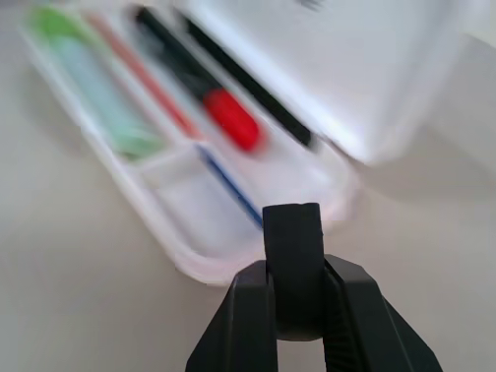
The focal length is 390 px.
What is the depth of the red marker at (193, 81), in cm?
21.7
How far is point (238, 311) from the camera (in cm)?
6.9
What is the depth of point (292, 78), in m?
0.200
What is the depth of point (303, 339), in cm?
8.8
